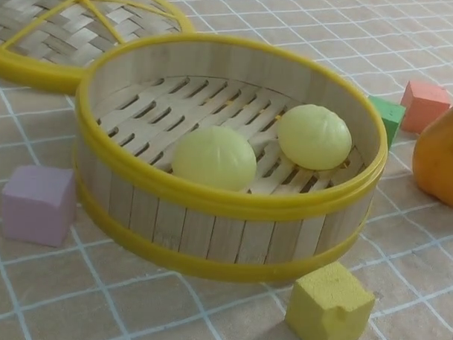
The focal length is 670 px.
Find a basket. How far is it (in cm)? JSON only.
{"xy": [170, 84], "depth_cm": 55.4}
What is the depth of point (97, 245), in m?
0.427
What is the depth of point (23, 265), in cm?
40.0
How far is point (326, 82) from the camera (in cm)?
54.3
